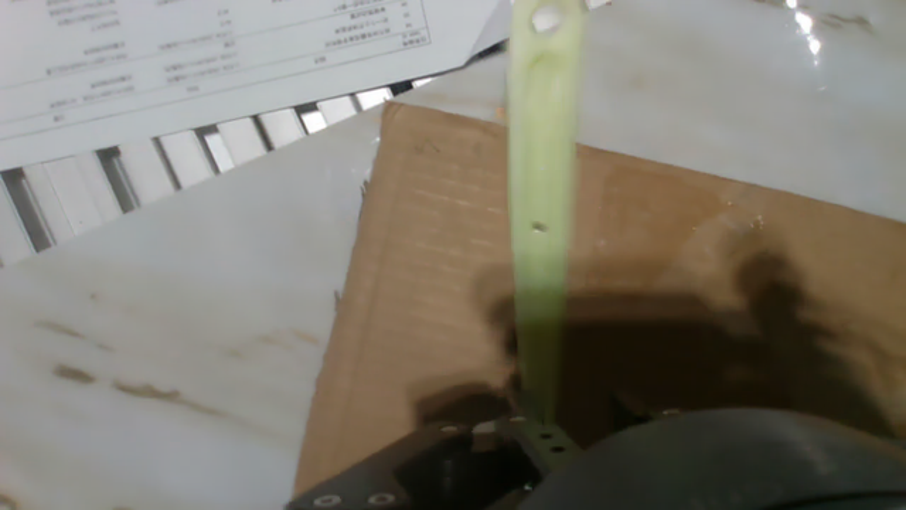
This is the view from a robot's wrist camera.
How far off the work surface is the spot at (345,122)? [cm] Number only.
0.0
